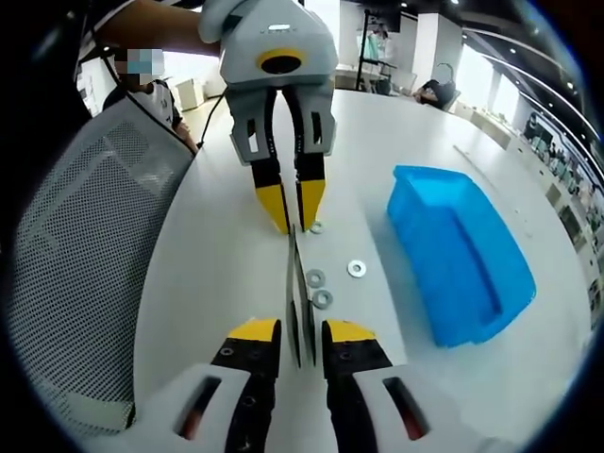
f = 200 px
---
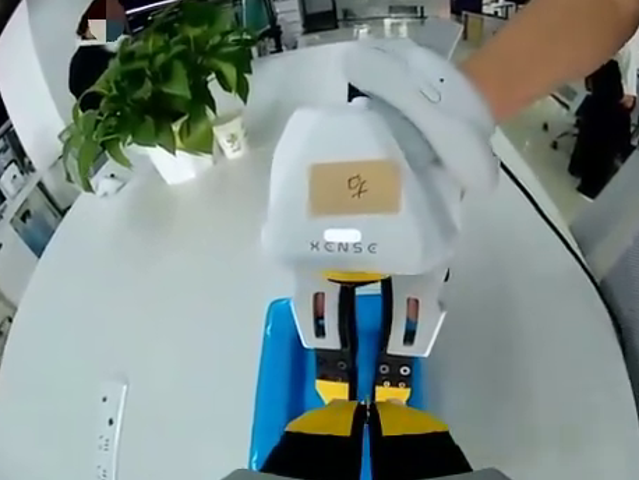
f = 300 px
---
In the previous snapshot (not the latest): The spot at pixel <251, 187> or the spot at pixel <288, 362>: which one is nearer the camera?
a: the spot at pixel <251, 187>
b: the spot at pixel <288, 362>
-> b
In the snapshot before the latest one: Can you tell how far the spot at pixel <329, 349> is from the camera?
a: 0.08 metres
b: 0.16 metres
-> a
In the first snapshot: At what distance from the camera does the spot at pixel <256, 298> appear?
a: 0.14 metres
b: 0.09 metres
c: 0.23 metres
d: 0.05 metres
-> a
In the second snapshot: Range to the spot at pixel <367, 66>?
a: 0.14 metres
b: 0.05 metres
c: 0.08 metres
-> c
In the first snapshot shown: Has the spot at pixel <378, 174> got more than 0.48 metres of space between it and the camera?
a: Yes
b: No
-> b
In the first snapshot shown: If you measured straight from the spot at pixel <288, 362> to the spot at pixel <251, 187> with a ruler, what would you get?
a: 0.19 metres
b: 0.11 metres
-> a
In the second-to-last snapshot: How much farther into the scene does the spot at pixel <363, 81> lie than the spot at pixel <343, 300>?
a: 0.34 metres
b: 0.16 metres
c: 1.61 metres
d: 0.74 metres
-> c
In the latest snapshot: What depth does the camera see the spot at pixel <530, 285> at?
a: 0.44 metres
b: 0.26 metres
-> b
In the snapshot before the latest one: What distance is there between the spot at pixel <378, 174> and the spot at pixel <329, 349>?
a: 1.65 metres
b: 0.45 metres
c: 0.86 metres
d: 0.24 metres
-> d
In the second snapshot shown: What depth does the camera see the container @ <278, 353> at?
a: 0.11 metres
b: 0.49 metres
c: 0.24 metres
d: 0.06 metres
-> c
